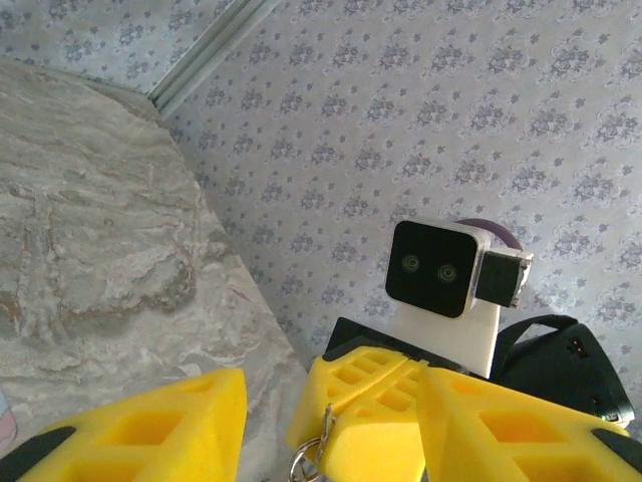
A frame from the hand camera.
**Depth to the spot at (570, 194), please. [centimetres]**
59

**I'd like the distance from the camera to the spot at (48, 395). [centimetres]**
38

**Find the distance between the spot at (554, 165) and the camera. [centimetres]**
59

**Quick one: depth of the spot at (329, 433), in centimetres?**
12

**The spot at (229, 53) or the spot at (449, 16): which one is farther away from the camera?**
spot at (229, 53)

